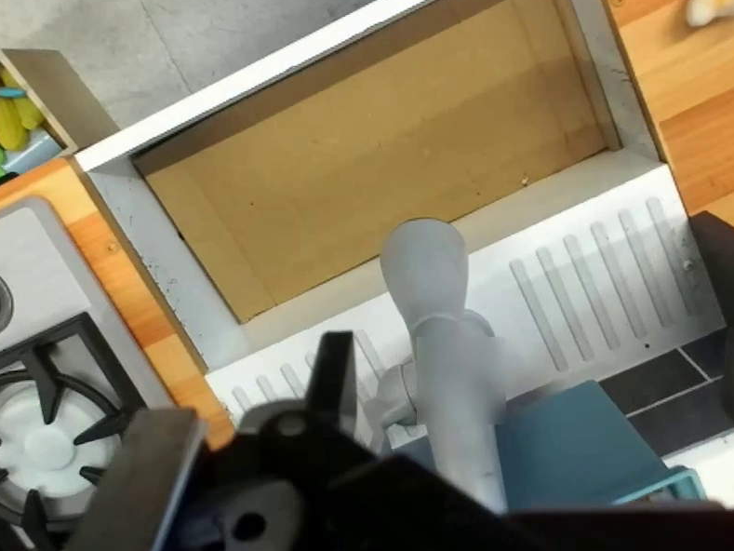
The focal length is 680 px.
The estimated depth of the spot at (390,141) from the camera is 50.7 centimetres.
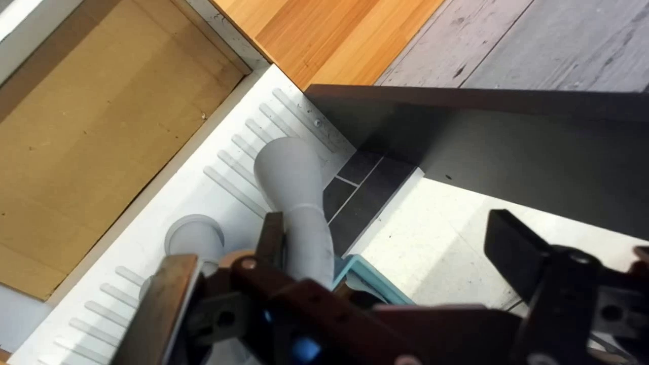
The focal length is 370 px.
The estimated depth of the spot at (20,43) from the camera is 30.0 centimetres.
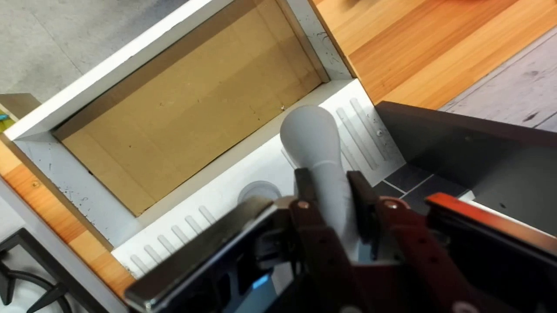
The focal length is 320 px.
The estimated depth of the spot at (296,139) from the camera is 17.9 centimetres.
